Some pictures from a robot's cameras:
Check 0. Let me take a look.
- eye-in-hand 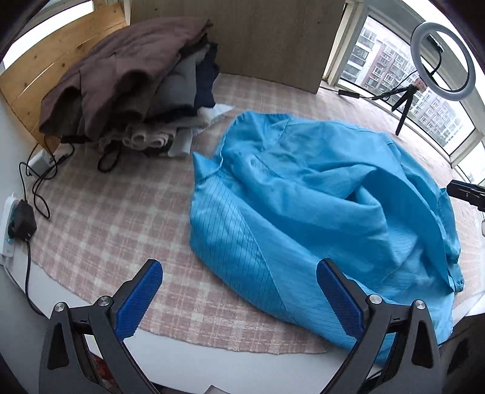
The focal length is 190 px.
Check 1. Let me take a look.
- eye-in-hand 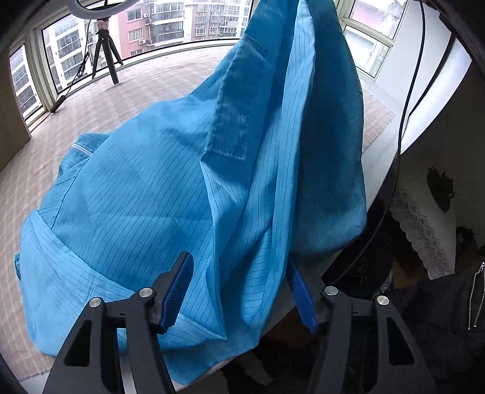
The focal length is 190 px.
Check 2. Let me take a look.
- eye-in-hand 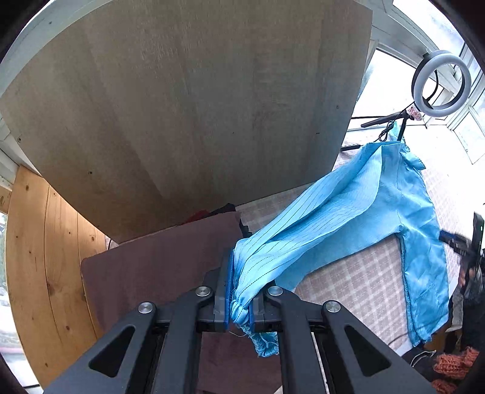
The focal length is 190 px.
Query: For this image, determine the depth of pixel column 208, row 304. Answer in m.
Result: 0.074 m.
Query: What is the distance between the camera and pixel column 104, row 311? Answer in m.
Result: 0.155 m.
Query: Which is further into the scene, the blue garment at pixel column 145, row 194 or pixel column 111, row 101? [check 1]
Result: Pixel column 111, row 101.
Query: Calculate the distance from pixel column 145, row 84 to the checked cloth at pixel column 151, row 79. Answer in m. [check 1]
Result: 0.030 m.
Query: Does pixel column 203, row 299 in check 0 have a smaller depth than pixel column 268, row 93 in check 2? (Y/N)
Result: Y.
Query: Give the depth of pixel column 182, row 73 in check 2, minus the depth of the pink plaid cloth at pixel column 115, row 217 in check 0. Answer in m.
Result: -0.044 m.
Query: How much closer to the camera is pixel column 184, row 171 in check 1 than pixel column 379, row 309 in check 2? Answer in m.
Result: 0.117 m.
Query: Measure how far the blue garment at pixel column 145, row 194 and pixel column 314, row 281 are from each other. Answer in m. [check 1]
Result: 0.163 m.
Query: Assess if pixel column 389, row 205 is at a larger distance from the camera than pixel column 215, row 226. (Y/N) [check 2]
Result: Y.
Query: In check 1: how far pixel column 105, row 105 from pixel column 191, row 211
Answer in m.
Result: 0.380 m.
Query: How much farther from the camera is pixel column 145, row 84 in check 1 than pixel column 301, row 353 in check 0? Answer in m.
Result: 0.204 m.
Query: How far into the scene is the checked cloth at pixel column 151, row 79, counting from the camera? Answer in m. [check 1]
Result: 0.369 m.
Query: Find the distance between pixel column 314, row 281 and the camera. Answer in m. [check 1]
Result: 0.083 m.
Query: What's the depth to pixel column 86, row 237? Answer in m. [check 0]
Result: 0.175 m.
